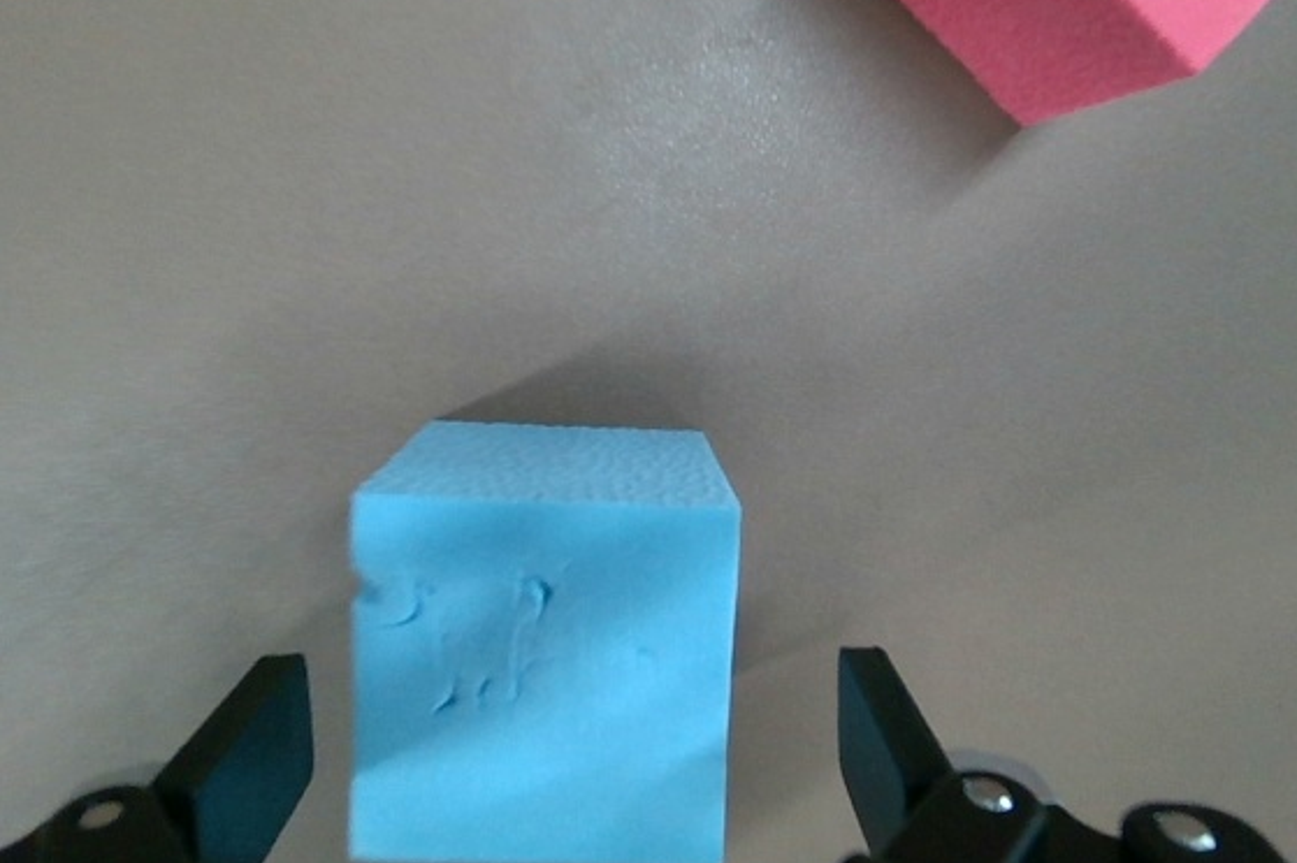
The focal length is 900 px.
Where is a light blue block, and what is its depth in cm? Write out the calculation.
Position in the image: (548, 567)
Endpoints: (355, 641), (728, 649)
Size in pixels = √((728 − 355)² + (649 − 641)²) = 373 px
True size ≈ 5.8 cm
Distance = focal length × true size / size in pixels = 900 × 5.8 / 373 = 14.0 cm
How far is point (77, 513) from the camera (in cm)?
19.2
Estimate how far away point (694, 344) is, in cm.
19.4
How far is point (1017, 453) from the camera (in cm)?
19.9
